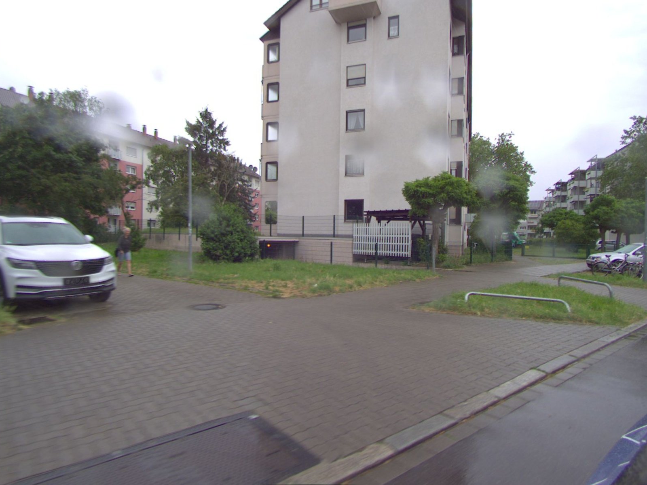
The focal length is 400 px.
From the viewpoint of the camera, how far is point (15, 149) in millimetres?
31099

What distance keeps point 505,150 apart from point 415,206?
59720 mm

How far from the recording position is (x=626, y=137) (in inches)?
2094

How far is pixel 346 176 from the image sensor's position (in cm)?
2543

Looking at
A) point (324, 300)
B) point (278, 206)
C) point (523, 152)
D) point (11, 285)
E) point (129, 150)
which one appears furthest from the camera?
point (523, 152)

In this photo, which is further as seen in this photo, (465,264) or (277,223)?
(277,223)

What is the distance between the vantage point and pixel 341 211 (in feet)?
84.0

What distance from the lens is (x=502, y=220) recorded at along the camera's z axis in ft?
73.7

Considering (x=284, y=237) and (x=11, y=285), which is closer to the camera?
(x=11, y=285)

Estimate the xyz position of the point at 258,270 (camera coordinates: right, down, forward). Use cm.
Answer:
(-229, 94, 1408)

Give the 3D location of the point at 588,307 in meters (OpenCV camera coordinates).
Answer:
(5.12, 1.21, 7.92)

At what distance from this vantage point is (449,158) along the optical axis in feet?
86.3

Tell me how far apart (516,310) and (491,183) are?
15.9m

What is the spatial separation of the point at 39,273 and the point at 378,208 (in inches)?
795

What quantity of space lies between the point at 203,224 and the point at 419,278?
34.9 feet

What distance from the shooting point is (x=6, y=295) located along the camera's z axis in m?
6.84

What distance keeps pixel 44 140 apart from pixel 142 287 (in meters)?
29.9

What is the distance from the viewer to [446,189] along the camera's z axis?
57.8 feet

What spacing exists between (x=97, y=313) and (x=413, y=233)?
1507 cm

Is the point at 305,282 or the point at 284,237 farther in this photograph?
the point at 284,237

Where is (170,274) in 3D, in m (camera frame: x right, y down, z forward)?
(-5.24, 1.05, 13.64)

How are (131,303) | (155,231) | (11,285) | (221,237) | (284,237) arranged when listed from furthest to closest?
(155,231) > (284,237) > (221,237) > (131,303) > (11,285)

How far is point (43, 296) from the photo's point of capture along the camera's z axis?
6852mm
